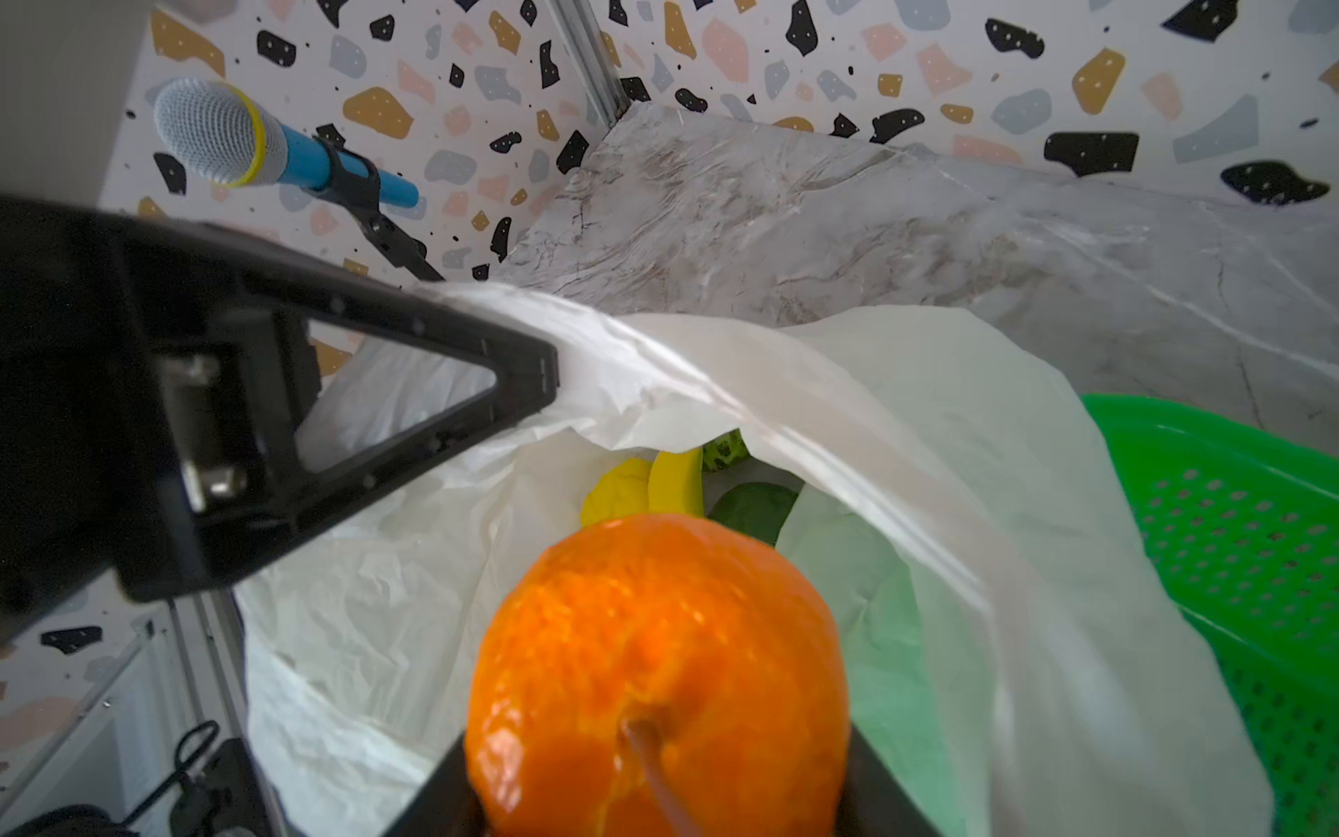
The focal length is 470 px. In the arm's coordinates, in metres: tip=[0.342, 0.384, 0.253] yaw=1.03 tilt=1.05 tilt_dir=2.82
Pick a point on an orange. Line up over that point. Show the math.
Orange: at (660, 653)
Where the gripper would land: (653, 683)
Error right in the image ≈ 0.013 m
Error up in the image ≈ 0.001 m
Image right, in the arm's axes = (cos(yaw), sin(yaw)) = (cos(1.03), sin(1.03)) = (0.515, 0.857)
Image up, in the arm's axes = (-sin(yaw), cos(yaw)) = (-0.857, 0.515)
Move = error right × image right + error up × image up = 0.013 × (0.515, 0.857) + 0.001 × (-0.857, 0.515) = (0.006, 0.012) m
Target = tip + move = (0.342, 0.384) + (0.006, 0.012) = (0.348, 0.396) m
Distance to move = √(0.006² + 0.012²) = 0.013 m
Already lined up (within 0.02 m)? 0.013 < 0.02, so yes
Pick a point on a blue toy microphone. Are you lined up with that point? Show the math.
Blue toy microphone: at (240, 141)
Where the gripper would land: (653, 683)
Error right in the image ≈ -0.236 m
Error up in the image ≈ 0.256 m
Image right, in the arm's axes = (cos(yaw), sin(yaw)) = (cos(1.03), sin(1.03)) = (0.515, 0.857)
Image up, in the arm's axes = (-sin(yaw), cos(yaw)) = (-0.857, 0.515)
Move = error right × image right + error up × image up = -0.236 × (0.515, 0.857) + 0.256 × (-0.857, 0.515) = (-0.341, -0.070) m
Target = tip + move = (0.342, 0.384) + (-0.341, -0.070) = (0.001, 0.314) m
Distance to move = √((-0.341)² + (-0.070)²) = 0.348 m
Lined up (within 0.02 m)? 0.348 ≥ 0.02, so no
